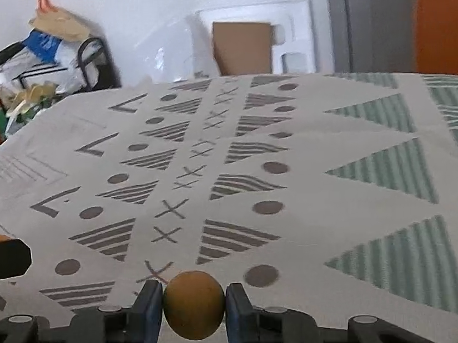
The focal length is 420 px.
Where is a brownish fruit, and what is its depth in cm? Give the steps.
Position in the image: (192, 297)
Opposite edges: (193, 271), (193, 339)
Size in the image = 339 − 271 = 68 px
Real size ≈ 2.2 cm
Distance = focal length × real size ÷ size in the image = 420 × 2.2 ÷ 68 = 13.6 cm
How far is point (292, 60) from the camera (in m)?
1.573
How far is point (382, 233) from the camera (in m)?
0.220
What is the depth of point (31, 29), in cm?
188.1
